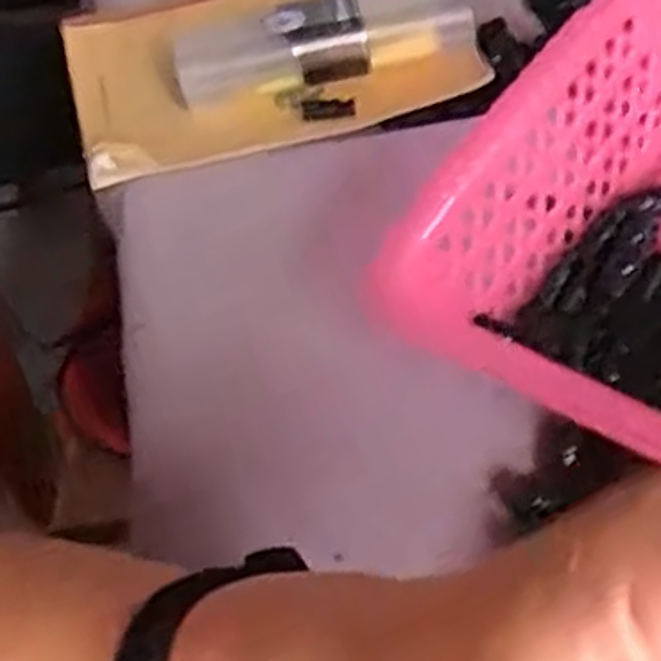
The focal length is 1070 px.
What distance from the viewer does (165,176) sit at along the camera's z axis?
0.518m

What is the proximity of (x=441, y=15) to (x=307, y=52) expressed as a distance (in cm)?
7.3

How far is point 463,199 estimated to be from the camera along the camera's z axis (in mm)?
406

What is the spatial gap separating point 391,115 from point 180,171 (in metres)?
0.110

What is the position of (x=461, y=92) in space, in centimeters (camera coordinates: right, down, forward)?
(6.7, -12.3, 53.8)

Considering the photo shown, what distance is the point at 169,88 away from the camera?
1.895 ft

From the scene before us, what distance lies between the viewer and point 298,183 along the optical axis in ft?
1.670

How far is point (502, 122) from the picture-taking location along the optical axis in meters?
0.410

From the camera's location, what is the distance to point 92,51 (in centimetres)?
59.3

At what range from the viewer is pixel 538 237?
1.418 ft

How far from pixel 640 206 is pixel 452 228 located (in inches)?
3.68

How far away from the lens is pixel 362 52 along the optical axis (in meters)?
0.546

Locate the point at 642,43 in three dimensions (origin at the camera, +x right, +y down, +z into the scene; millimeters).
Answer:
(134, -124, 442)

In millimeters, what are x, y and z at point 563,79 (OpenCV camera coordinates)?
(94, -102, 419)

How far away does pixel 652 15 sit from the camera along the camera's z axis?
0.437 metres
